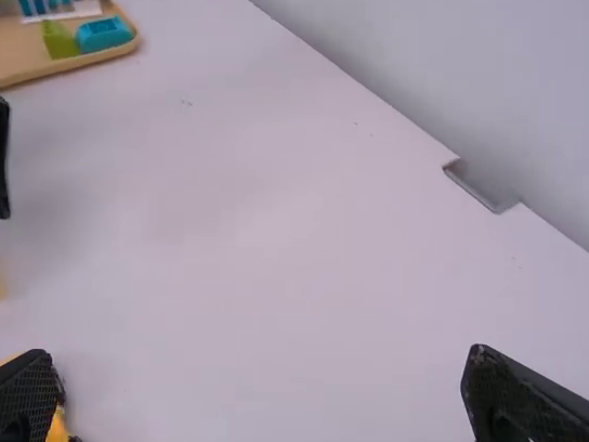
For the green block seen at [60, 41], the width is 31 millimeters.
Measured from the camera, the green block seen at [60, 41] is 465 millimeters away.
